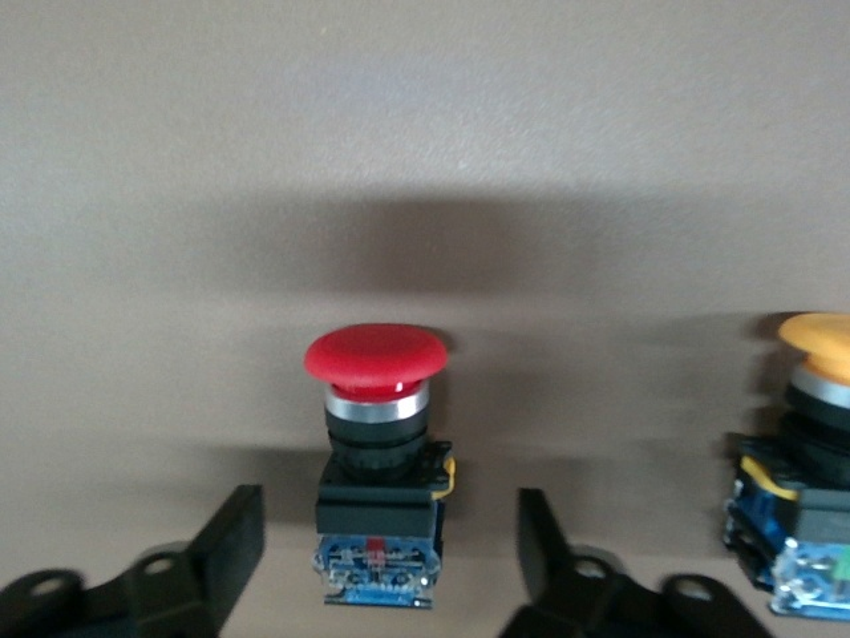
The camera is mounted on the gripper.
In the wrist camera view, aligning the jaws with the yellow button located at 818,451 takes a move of 11.4 cm right and 2.9 cm up.
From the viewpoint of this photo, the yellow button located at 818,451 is 13.5 cm away.
